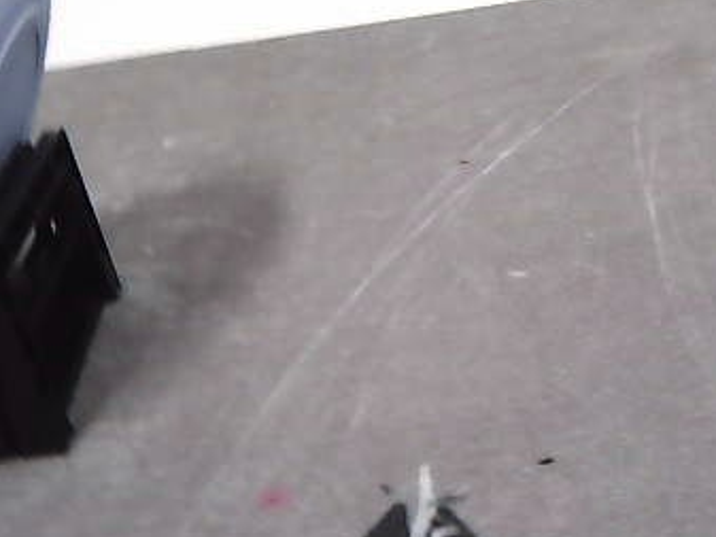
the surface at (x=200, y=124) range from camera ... 61.4 cm
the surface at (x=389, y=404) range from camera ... 34.2 cm
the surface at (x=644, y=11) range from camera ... 68.2 cm
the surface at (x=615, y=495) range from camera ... 28.5 cm
